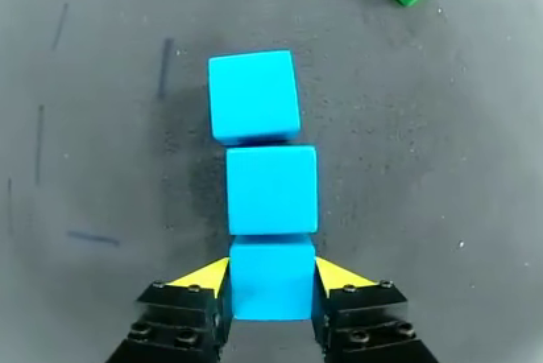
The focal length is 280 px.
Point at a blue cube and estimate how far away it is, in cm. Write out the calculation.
Position in the image: (253, 100)
Edge pixels: (210, 102), (297, 93)
Size in the image = sqrt((297 - 210)^2 + (102 - 93)^2) = 87 px
Physical size: about 3.0 cm
Distance = focal length * physical size / size in the image = 280 * 3.0 / 87 = 9.7 cm
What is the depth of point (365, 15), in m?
0.13
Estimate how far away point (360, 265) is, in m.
0.12
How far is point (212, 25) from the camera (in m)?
0.12
